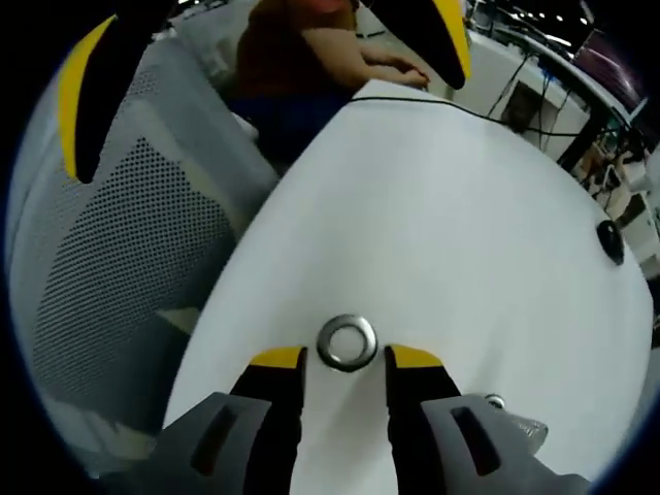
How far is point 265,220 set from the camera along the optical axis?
162mm

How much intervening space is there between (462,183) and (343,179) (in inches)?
4.30

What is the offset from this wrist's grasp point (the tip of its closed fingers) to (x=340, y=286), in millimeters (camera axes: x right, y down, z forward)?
(-2, -40, 14)

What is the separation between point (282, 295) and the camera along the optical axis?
0.455 feet

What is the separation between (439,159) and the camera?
181 millimetres

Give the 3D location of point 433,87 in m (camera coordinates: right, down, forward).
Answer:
(1.058, -1.816, 1.726)

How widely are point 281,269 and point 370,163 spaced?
0.385 feet

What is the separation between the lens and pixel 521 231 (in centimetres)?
14.9

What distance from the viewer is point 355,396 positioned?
112 millimetres

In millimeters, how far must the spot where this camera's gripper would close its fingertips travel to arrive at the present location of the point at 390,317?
36

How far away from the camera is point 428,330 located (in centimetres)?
12.5

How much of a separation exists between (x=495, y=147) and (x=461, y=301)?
203 mm

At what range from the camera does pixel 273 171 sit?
17.8 cm

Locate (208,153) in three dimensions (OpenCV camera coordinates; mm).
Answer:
(-94, -72, 128)

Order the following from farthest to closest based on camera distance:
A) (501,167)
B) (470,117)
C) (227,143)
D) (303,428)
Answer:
(470,117) → (501,167) → (227,143) → (303,428)

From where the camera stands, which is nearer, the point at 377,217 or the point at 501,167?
the point at 377,217

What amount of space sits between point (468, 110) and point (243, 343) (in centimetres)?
33.7

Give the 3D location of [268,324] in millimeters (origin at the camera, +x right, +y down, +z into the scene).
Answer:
(-44, 47, 132)

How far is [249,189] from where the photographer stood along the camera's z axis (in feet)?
0.549

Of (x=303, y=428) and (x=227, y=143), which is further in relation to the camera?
(x=227, y=143)

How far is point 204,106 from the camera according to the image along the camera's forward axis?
0.104 metres

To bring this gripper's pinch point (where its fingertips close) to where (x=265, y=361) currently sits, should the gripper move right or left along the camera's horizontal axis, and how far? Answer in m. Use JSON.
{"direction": "left", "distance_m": 0.036}

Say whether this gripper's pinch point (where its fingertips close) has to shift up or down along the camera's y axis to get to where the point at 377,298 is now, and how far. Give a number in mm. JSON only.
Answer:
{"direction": "up", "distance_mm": 32}

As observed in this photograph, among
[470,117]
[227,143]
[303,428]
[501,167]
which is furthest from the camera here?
[470,117]

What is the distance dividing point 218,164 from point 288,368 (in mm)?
146

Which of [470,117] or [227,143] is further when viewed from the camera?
[470,117]

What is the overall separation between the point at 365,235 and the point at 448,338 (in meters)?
0.091
